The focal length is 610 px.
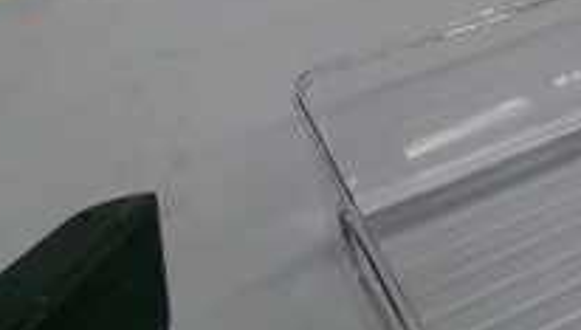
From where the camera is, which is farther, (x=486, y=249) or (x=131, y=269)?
(x=486, y=249)

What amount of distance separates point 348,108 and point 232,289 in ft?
0.312

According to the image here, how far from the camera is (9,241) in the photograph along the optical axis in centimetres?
25.0

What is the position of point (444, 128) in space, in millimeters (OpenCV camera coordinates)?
(65, -15, 253)

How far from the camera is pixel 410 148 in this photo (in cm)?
24.9

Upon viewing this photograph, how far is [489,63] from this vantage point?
0.900 ft

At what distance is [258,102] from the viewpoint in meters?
0.278

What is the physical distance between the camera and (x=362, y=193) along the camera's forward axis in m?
0.238

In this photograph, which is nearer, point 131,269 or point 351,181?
point 131,269

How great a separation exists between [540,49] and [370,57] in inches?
5.33

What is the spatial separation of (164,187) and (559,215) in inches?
6.14

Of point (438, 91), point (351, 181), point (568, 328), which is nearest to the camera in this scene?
point (568, 328)

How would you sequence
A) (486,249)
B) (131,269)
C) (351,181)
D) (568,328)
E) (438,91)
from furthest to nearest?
(438,91), (351,181), (486,249), (568,328), (131,269)

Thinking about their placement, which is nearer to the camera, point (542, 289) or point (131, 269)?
point (131, 269)

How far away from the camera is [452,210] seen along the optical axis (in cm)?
22.7

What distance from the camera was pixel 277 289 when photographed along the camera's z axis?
0.718 ft

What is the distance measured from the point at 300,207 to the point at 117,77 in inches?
4.72

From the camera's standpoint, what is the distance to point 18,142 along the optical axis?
0.931 ft

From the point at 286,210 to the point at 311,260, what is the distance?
0.025m

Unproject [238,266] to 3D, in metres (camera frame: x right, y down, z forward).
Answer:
(-0.018, 0.037, 0.227)

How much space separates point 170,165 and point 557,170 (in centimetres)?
15.8

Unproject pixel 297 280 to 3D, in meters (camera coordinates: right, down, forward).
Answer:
(0.003, 0.042, 0.220)

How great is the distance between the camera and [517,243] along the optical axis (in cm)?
21.4
